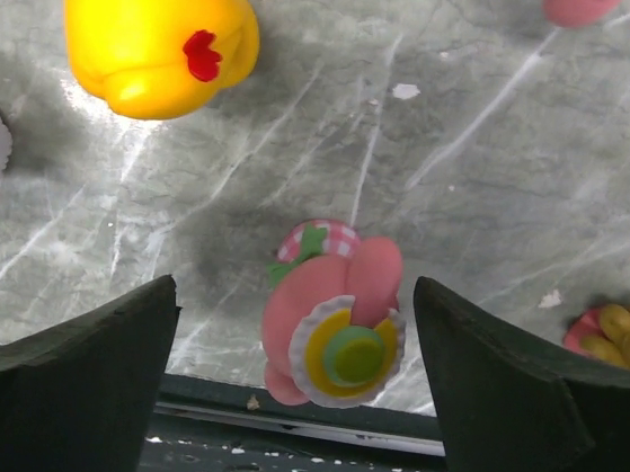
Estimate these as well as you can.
Q1. What's the camera's distance to the pink toy @ (333, 327) (centimeters)?
A1. 11.4 centimeters.

Q2. The yellow toy @ (158, 36) — depth (centimeters)?
A2. 8.1 centimeters.

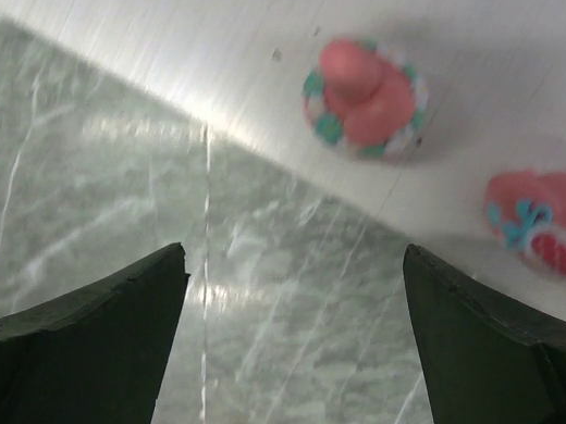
Q3. What's the camera's distance to the blue bow @ (526, 222) (centimeters)?
A3. 14.1 centimeters.

Q4. Pixel (336, 356) — depth (centimeters)?
A4. 27.4 centimeters.

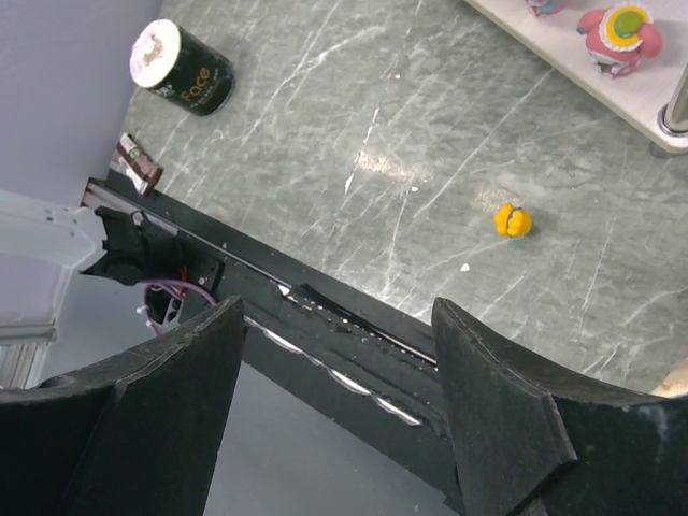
Q5. What's the camera's distance to pixel (140, 295) (centimeters)?
A5. 69.0 centimeters.

Q6. The tabletop @ (382, 163) — depth (centimeters)?
A6. 50.7 centimeters.

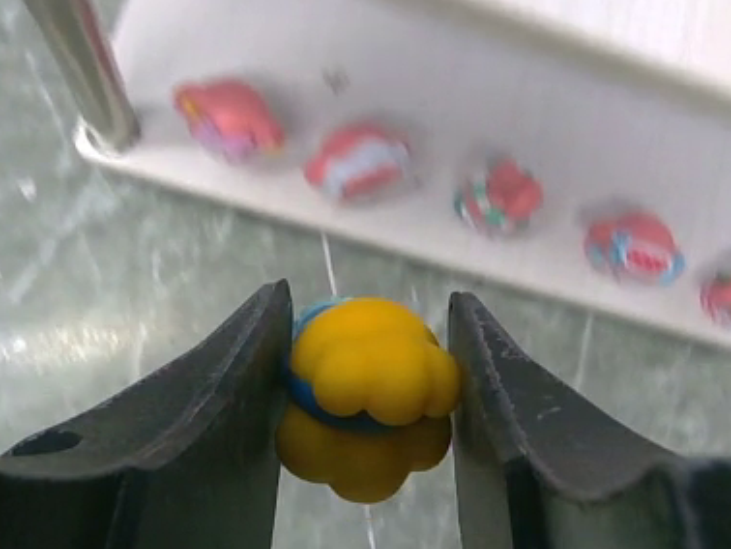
Q7. What's the camera's distance to the yellow-blue toy @ (366, 393) (centimeters)?
A7. 12.0 centimeters.

Q8. Pixel (149, 277) — depth (centimeters)?
A8. 48.5 centimeters.

